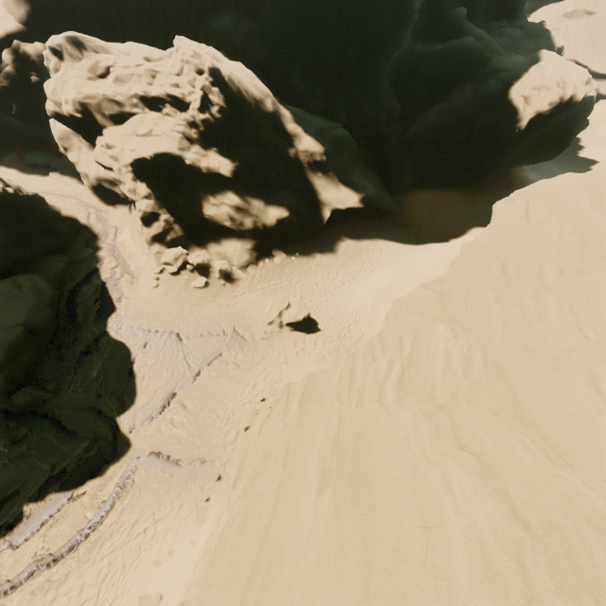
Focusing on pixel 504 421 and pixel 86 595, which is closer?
pixel 504 421

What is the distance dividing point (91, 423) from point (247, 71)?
2479 centimetres

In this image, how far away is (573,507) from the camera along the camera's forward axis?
178 inches

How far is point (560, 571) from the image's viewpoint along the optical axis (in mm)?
3854

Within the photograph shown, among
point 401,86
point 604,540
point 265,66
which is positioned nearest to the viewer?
point 604,540

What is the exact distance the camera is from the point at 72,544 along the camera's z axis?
10992 millimetres

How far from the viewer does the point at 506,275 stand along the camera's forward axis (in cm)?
1230

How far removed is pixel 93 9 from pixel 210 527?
36.6 metres

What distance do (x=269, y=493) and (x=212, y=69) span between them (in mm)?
24207

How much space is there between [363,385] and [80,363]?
14.6 m

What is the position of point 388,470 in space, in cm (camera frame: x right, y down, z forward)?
(183, 357, 647)

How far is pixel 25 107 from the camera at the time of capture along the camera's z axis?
26203mm

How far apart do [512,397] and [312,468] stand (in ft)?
22.7

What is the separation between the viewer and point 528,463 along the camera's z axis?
6027 mm

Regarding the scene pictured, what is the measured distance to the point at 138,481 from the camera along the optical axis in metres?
12.5

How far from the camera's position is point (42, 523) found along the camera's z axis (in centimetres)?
1138

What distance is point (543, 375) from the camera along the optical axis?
933 centimetres

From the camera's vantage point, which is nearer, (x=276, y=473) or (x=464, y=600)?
(x=464, y=600)

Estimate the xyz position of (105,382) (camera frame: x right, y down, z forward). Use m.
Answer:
(-9.97, 3.99, 15.30)

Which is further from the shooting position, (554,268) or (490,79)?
(490,79)

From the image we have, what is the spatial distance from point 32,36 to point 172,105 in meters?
16.1

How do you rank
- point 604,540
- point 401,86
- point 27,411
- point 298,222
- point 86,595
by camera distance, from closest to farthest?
point 604,540 → point 86,595 → point 27,411 → point 298,222 → point 401,86

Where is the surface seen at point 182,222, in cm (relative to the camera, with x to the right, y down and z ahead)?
(-827, -548, 2075)
